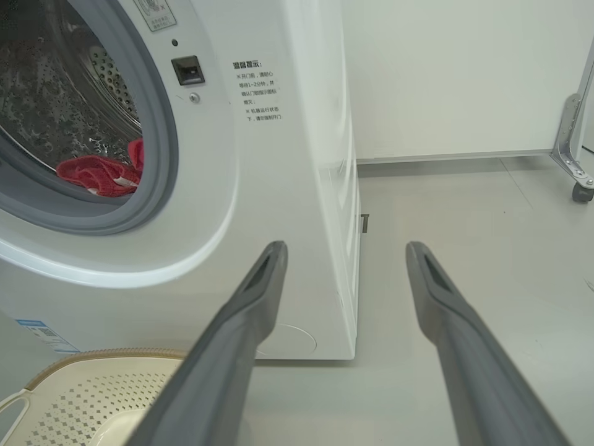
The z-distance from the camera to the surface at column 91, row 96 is 656 millimeters.
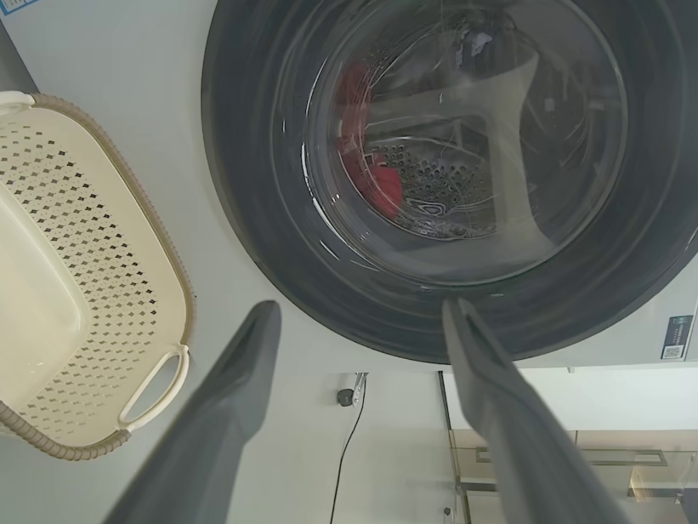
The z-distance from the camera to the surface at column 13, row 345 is 407 millimeters.
